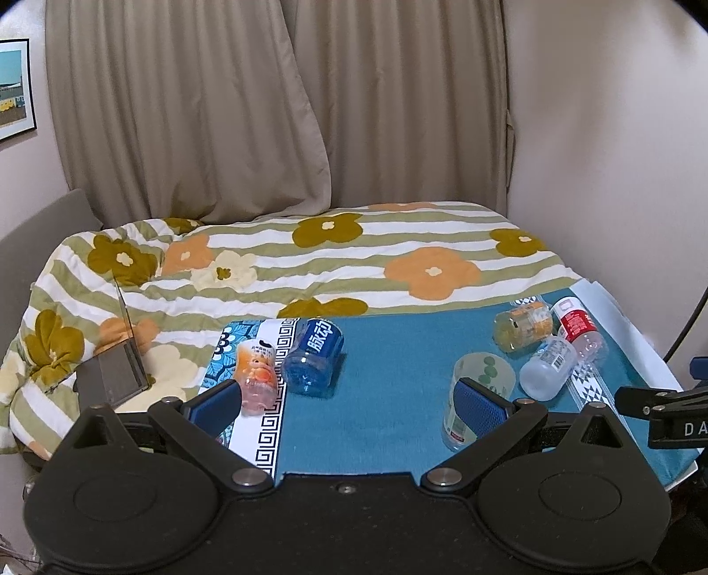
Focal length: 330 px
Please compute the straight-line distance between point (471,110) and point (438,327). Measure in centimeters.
approx 127.6 cm
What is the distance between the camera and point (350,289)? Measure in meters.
The depth is 0.918 m.
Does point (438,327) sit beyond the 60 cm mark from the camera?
No.
